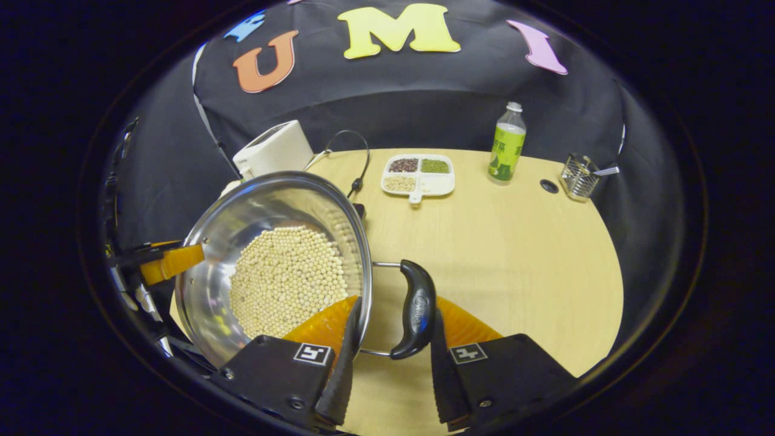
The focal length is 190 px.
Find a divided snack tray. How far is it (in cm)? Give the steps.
Position in the image: (434, 183)
Edge pixels: (381, 178), (454, 178)
Span in the image = 454 − 381 = 73 px
True span ≈ 16.2 cm
Distance from the camera = focal length × true span / span in the image = 190 × 16.2 / 73 = 42.2 cm
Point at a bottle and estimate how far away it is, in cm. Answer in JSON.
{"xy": [510, 128], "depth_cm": 27.7}
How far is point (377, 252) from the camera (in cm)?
32.3
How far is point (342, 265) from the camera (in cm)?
20.1
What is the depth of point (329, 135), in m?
0.613
